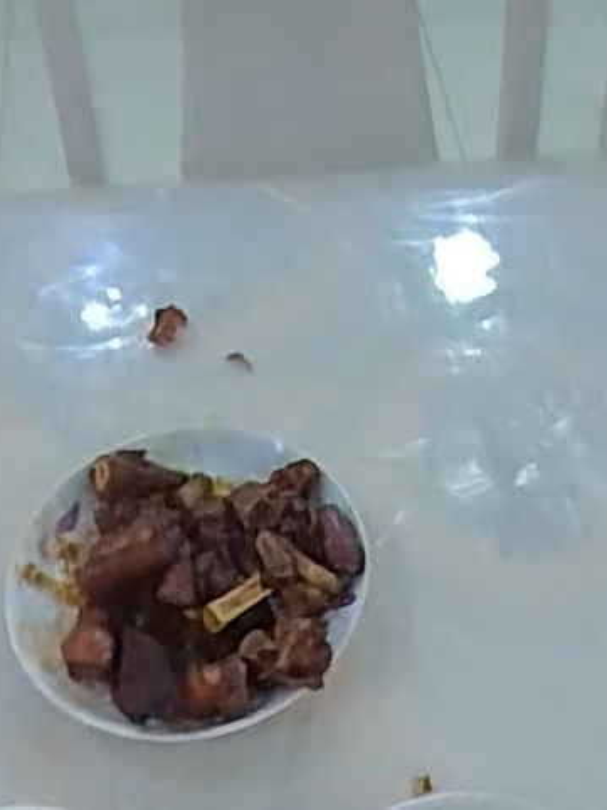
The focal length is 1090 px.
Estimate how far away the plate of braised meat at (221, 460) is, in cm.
53.3
